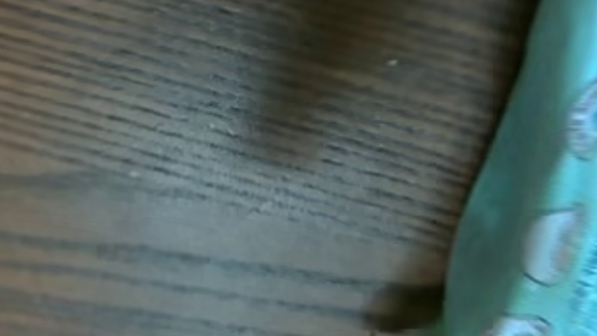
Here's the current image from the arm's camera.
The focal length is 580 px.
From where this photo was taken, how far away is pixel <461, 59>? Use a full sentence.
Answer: The camera depth at pixel <461, 59> is 0.103 m.
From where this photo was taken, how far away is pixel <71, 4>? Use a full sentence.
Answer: The camera depth at pixel <71, 4> is 0.100 m.
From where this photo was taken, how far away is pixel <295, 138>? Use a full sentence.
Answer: The camera depth at pixel <295, 138> is 0.113 m.
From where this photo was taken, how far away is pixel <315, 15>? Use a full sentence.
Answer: The camera depth at pixel <315, 15> is 0.100 m.
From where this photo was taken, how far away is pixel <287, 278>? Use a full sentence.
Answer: The camera depth at pixel <287, 278> is 0.132 m.
